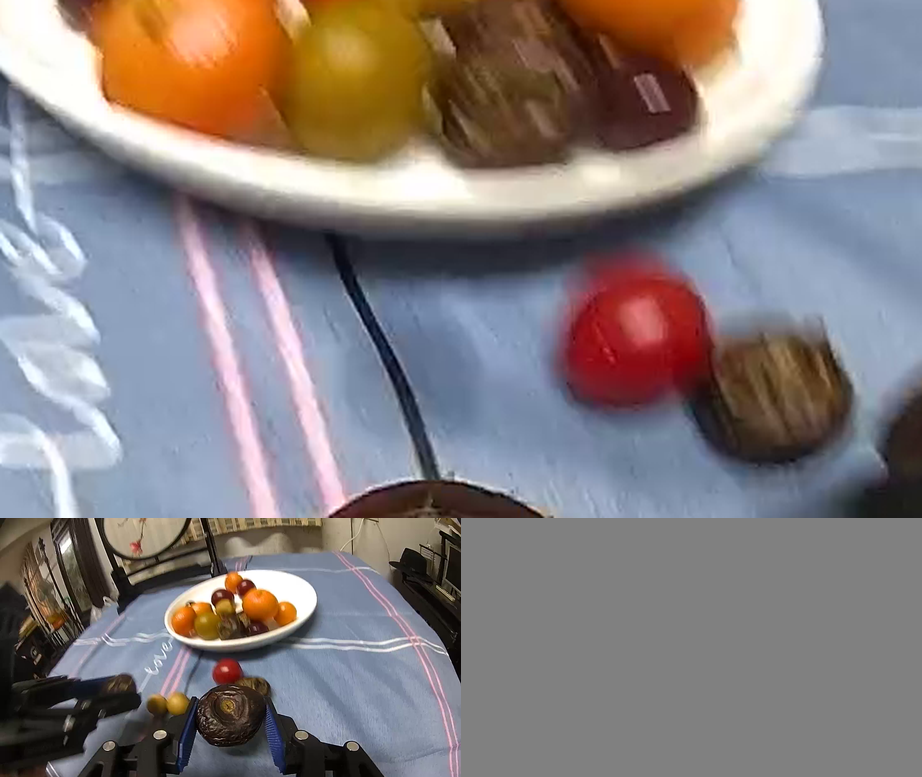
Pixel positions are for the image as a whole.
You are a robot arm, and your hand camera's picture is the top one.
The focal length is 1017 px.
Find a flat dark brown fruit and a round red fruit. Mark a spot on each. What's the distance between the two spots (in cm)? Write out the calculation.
Flat dark brown fruit: pixel (774, 396), depth ≈ 20.3 cm
Round red fruit: pixel (637, 333), depth ≈ 20.1 cm
Offset across the image ≈ 3.3 cm
Depth offset = 20.3 - 20.1 = 0.2 cm
Straight-line distance = √(offset across the image² + depth offset²) = √(3.3² + 0.2²) = 3.3 cm
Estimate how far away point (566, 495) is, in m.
0.201
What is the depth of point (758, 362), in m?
0.207
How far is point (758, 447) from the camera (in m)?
0.204
